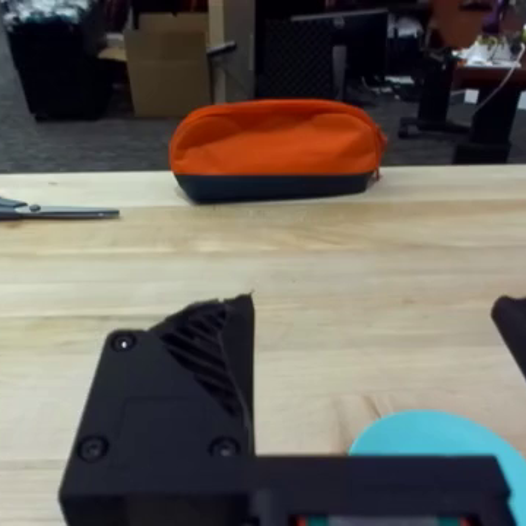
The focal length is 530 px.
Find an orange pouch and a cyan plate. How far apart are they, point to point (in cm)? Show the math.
Orange pouch: at (278, 146), depth ≈ 57.9 cm
Cyan plate: at (443, 434), depth ≈ 33.7 cm
Difference across the image ≈ 25.6 cm
Depth difference = 57.9 − 33.7 = 24.2 cm
Distance = √(difference across the image² + depth difference²) = √(25.6² + 24.2²) = 35.2 cm
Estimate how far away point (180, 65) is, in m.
2.988
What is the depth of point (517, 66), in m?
1.442
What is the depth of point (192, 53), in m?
2.948
